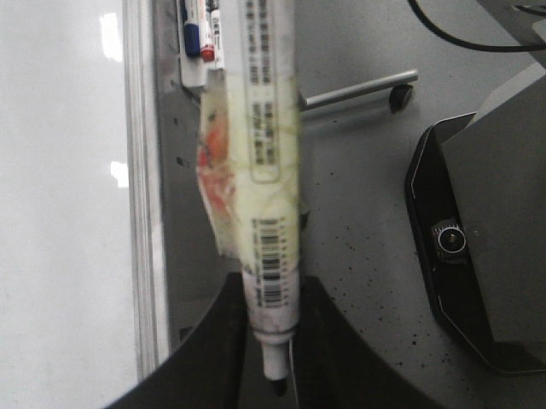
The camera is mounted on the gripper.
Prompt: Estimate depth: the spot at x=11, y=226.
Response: Maybe 8.8 in.

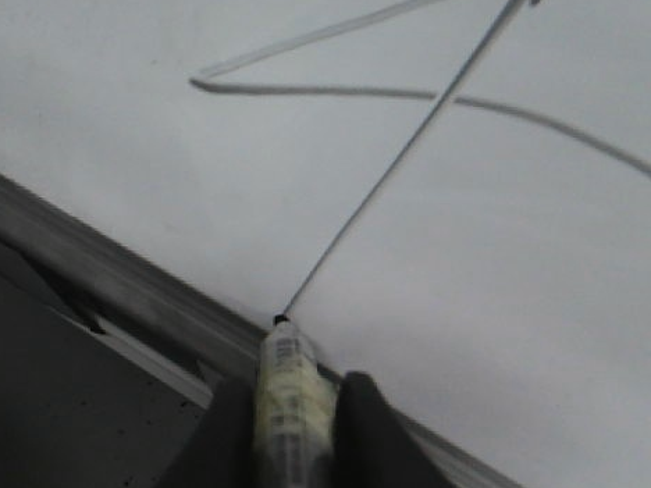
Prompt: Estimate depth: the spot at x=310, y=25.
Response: Maybe 7.2 in.

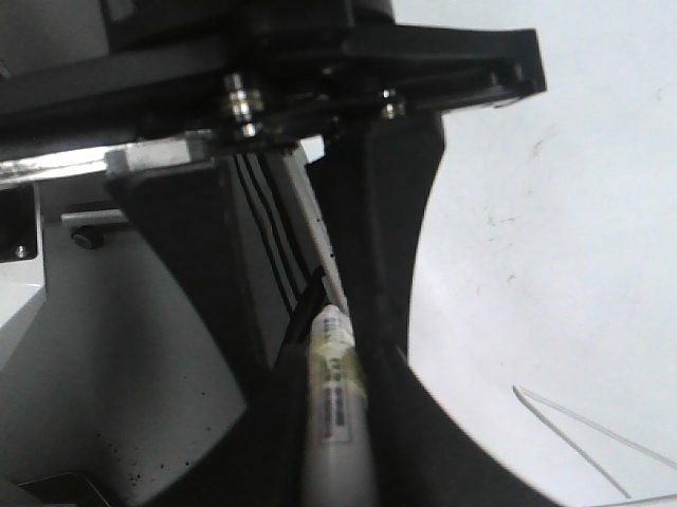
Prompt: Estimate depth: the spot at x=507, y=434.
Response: Maybe 11.3 in.

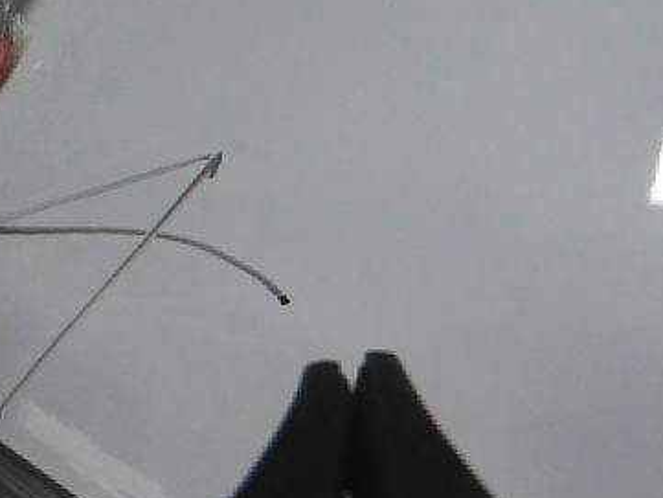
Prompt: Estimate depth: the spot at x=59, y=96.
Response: Maybe 14.7 in.

